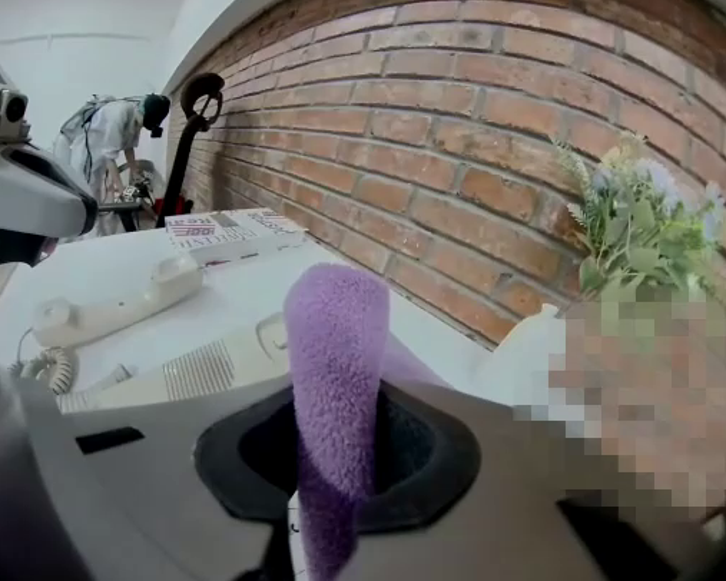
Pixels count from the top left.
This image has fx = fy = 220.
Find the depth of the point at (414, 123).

Roughly 28.6 cm.

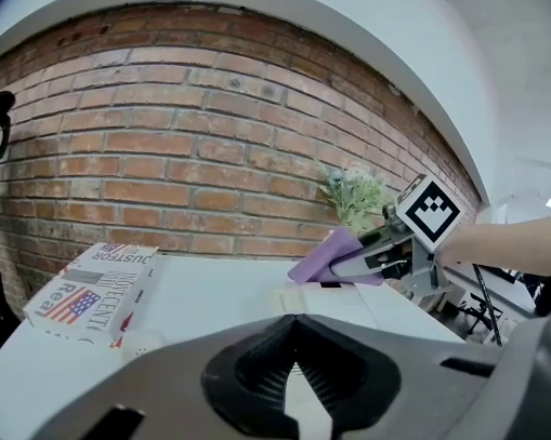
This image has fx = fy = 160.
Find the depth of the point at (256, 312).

Roughly 25.7 cm.

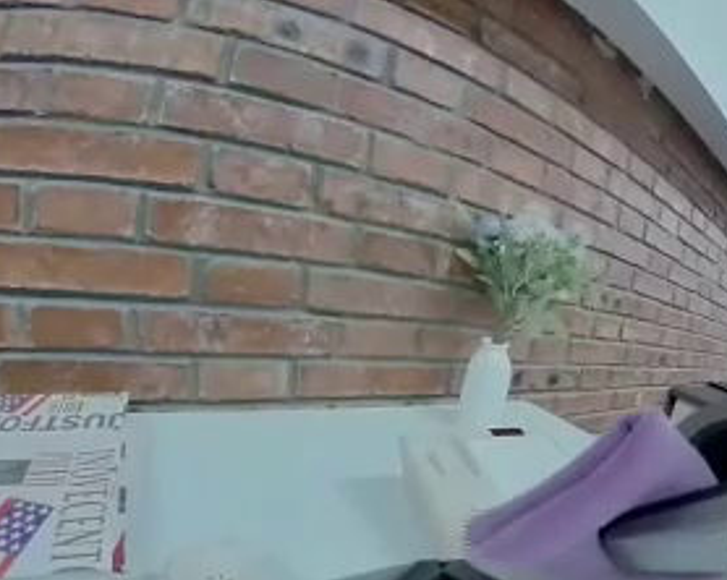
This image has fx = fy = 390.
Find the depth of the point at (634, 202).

Roughly 74.0 cm.

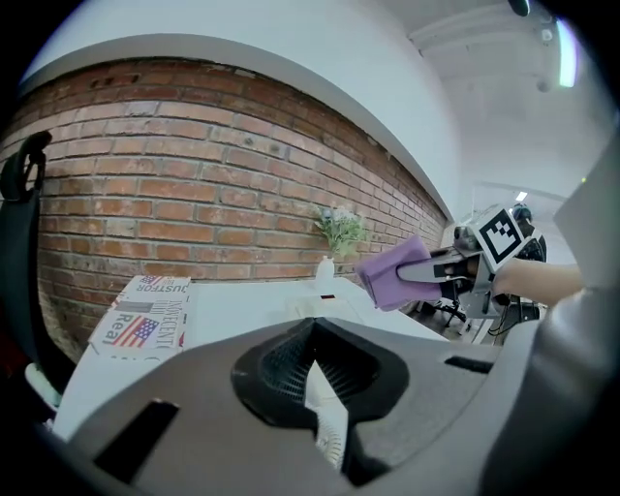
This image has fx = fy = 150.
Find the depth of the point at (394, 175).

Roughly 76.7 cm.

